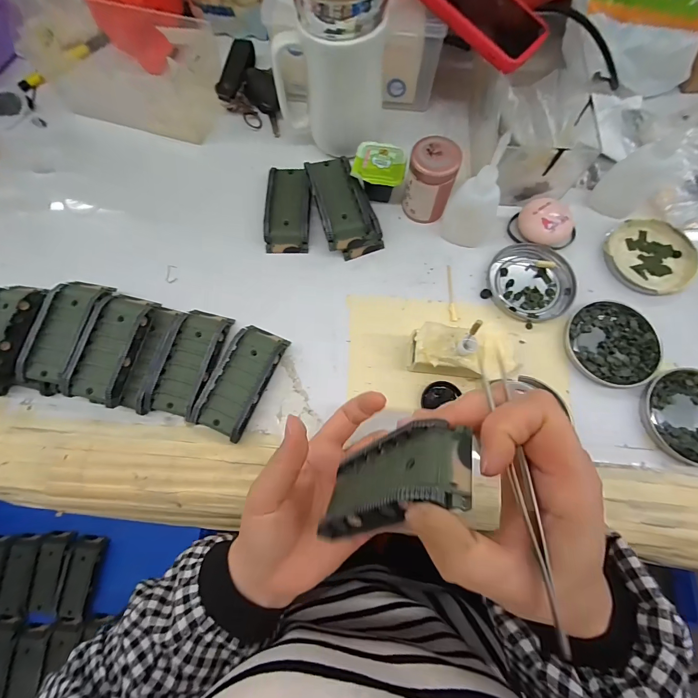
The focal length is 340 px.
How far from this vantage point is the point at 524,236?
33.8cm

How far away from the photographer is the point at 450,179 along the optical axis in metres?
0.307

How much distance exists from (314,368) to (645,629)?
260 mm

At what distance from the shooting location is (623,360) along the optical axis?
0.999ft

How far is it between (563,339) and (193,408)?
32.9cm

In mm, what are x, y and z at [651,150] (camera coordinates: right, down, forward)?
(261, -171, 295)

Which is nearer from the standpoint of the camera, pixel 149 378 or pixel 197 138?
pixel 149 378

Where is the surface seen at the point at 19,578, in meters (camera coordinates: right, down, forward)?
(-0.454, 0.316, 0.472)

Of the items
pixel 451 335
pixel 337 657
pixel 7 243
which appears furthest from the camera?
pixel 7 243

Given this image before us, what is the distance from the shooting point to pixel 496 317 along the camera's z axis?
0.320 meters

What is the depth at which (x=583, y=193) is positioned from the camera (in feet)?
1.176

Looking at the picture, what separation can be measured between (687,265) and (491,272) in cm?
18.4

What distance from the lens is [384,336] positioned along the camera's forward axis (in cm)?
31.8

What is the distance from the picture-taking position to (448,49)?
0.399 meters

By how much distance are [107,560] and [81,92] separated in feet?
1.995

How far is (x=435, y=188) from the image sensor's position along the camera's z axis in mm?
309

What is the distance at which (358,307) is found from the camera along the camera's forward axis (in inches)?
12.84

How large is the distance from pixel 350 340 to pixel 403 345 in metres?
0.049

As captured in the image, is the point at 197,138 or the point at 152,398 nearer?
the point at 152,398

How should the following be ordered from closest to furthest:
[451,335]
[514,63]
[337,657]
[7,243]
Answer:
[337,657], [451,335], [514,63], [7,243]

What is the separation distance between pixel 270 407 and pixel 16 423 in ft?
0.733

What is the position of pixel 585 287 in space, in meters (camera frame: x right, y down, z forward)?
(0.228, -0.059, 0.330)

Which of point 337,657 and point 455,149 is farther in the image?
point 455,149
